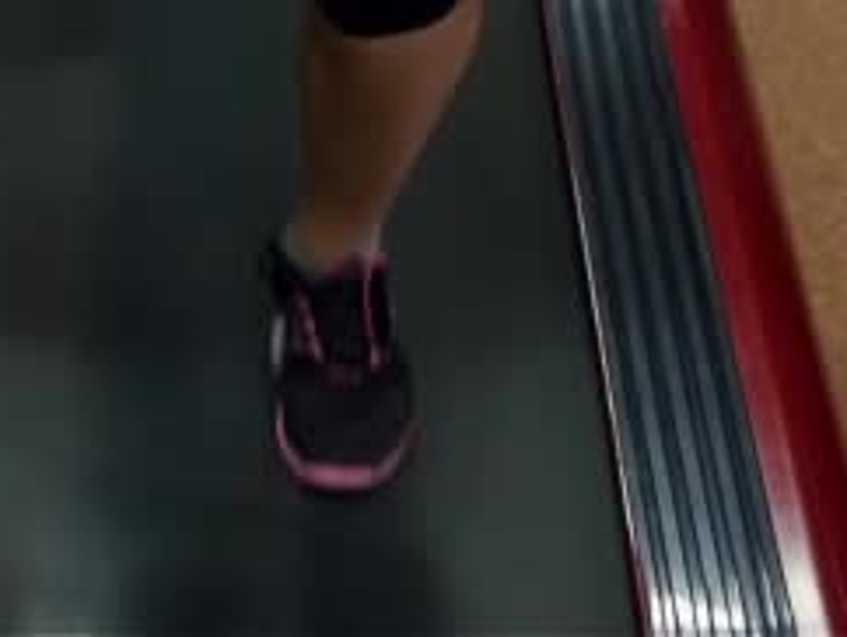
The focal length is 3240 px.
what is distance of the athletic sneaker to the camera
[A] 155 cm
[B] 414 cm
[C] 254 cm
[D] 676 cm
C
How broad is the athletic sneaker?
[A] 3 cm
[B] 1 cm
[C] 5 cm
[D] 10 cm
D
